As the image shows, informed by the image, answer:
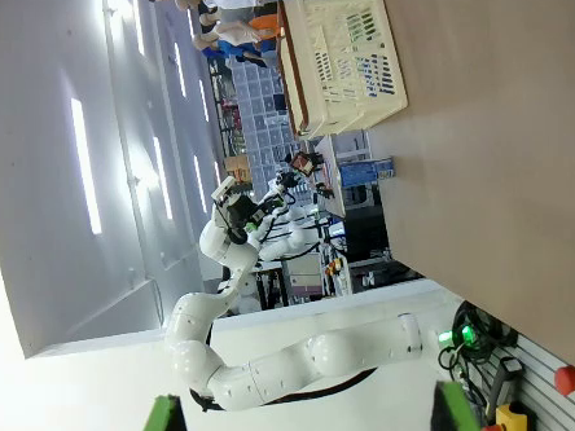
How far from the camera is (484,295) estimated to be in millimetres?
630

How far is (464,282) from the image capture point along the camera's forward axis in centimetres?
70.7

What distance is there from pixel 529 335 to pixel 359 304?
136.1 cm

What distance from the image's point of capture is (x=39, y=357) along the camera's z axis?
73.46 inches

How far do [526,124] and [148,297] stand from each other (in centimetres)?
358.9

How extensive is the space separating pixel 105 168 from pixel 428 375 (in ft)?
8.484

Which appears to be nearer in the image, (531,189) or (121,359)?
(531,189)

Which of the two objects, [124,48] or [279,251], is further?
[124,48]

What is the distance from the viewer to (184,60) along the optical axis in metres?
5.872

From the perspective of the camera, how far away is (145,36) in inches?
184.33

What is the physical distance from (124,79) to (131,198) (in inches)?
43.91

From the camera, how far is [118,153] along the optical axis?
11.696 feet

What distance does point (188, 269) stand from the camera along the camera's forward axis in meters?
4.937

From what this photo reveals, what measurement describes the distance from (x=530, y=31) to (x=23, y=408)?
2.380 metres

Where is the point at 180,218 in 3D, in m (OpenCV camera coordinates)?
(-1.166, 0.019, 5.075)

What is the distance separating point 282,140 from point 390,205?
5.036 m

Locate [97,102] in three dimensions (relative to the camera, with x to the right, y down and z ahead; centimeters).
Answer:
(-139.3, -85.7, 325.3)

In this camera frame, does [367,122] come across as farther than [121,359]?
No

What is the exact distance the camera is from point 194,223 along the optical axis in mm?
5483

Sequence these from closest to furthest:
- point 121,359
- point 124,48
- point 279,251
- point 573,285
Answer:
point 573,285 → point 121,359 → point 279,251 → point 124,48

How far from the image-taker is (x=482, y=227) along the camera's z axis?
0.607 meters

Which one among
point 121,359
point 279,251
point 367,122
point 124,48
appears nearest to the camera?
point 367,122

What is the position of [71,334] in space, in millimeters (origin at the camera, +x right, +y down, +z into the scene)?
(-1180, 639, 2342)
